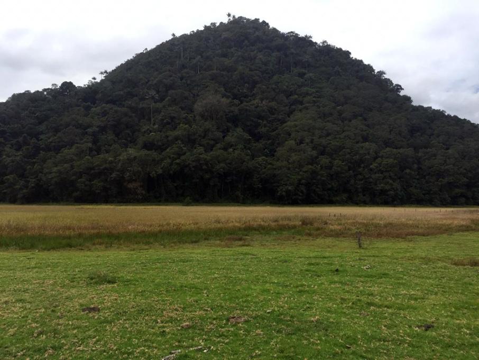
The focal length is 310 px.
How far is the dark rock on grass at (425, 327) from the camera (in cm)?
677.0
